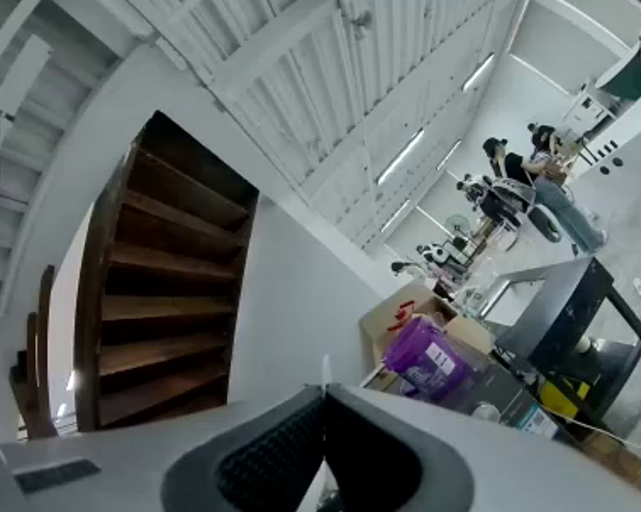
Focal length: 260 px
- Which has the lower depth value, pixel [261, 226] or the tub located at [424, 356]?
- Should be the tub located at [424, 356].
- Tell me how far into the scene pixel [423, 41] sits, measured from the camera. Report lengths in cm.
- Its depth is about 244.8 cm.
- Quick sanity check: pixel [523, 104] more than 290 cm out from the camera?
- yes
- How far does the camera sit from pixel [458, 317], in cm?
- I'd estimate 114.2 cm.
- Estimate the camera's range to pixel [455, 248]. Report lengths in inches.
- Maybe 226.1 in.
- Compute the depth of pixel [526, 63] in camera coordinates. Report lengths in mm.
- That's 3602 mm.
